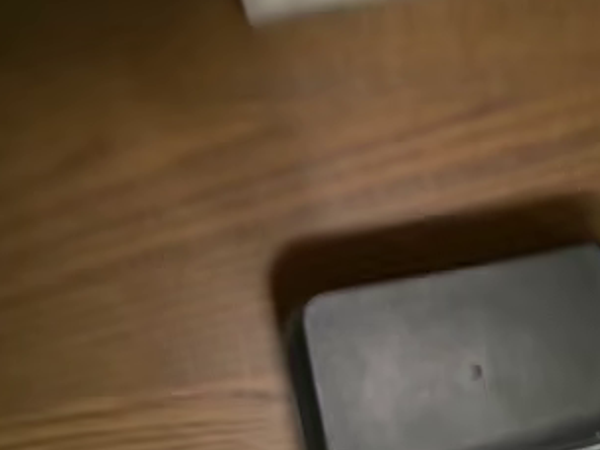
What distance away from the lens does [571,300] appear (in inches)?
12.61

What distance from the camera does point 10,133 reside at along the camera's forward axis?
31.1 cm

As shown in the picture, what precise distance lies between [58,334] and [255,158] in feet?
0.40

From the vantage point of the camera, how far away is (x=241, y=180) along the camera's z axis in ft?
1.04

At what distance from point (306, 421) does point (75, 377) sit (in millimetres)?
111

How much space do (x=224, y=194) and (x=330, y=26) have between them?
9.5 cm

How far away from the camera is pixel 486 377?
0.32m

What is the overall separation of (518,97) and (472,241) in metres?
0.08

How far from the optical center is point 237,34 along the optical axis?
0.31 metres

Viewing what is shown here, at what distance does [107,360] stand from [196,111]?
0.12 metres

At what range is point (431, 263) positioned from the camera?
317 mm

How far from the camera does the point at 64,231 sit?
1.035 ft

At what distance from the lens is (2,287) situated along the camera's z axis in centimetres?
31.7

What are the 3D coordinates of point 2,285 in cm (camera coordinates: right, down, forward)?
(-13.3, 2.8, 31.6)

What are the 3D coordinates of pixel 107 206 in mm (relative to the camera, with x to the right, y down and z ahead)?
(-86, -8, 315)

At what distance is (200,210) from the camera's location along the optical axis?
316mm

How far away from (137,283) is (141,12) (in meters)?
0.12

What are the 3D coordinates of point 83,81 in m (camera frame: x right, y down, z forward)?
(-0.094, -0.064, 0.310)
